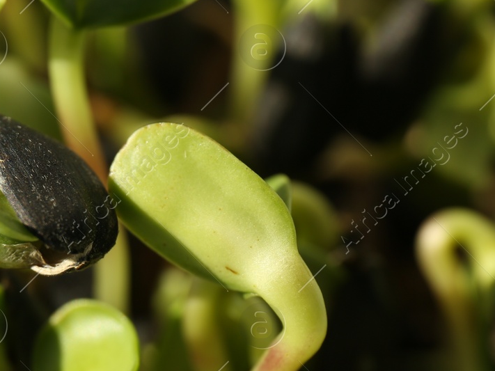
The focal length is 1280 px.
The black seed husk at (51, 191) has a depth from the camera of 6.7 centimetres.
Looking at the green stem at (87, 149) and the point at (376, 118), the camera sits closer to the green stem at (87, 149).
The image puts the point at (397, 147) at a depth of 10.3 centimetres.
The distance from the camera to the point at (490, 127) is 10.2 centimetres.
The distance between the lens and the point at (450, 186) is 9.9 centimetres.
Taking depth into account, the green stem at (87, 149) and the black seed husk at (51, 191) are 1.3 centimetres apart.
